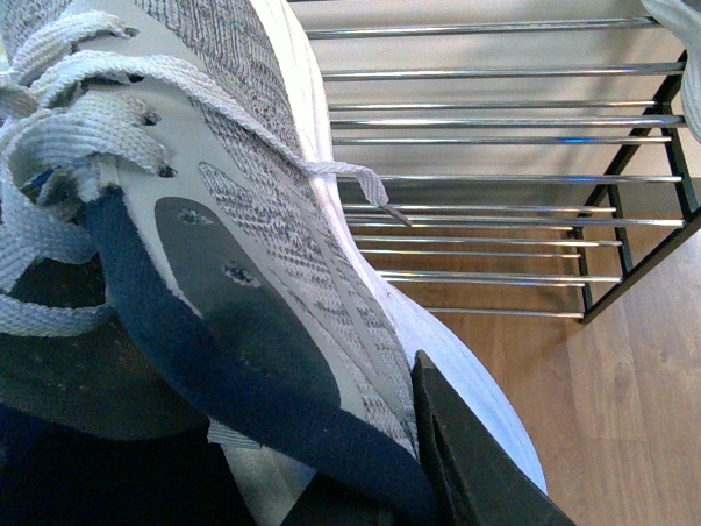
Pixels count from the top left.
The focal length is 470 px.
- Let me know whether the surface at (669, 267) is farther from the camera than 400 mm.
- Yes
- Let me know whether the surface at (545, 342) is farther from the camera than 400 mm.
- Yes
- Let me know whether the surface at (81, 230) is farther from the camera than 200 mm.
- No
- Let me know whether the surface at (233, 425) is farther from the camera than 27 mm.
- Yes
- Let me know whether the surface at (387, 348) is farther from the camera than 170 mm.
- No
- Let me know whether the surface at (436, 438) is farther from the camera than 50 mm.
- Yes
